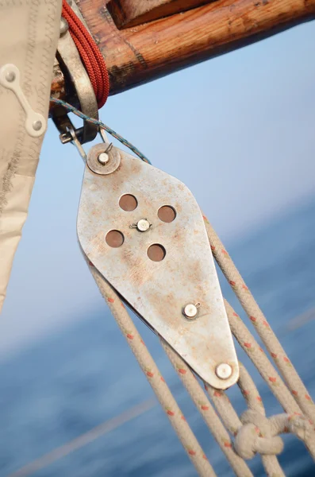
pixel column 94, row 85 ↔ the metal pulley block at column 158, row 257 distance (millimetres): 173
the rope knot depth from viewpoint (millimetres): 857
range to the metal pulley block (millimetres): 918
dist the rope knot at column 256, row 436 to pixel column 18, row 64 (millimetres): 386
depth at pixel column 28, row 149 (millimetres): 861
pixel column 18, row 64 depth (millimetres): 842
range to pixel column 94, row 85 (millimetres): 917
sensor-to-pixel column 254, row 313 distance (millimetres): 925
